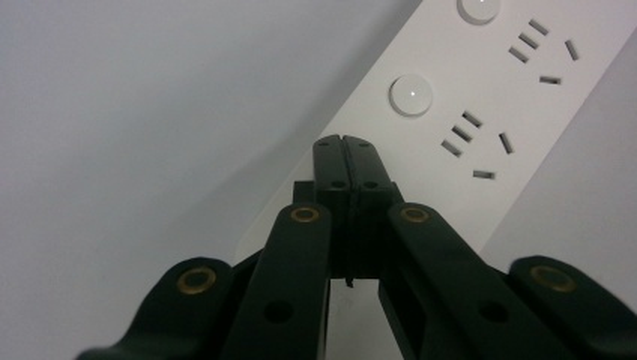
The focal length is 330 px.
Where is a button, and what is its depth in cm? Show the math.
Position in the image: (410, 95)
Edges: (389, 96), (431, 96)
Size in pixels = 431 - 389 = 42 px
Actual size ≈ 1.5 cm
Depth = focal length × actual size / size in pixels = 330 × 1.5 / 42 = 11.8 cm
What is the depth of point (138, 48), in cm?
14.5
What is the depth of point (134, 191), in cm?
14.0
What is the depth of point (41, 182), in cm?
14.0
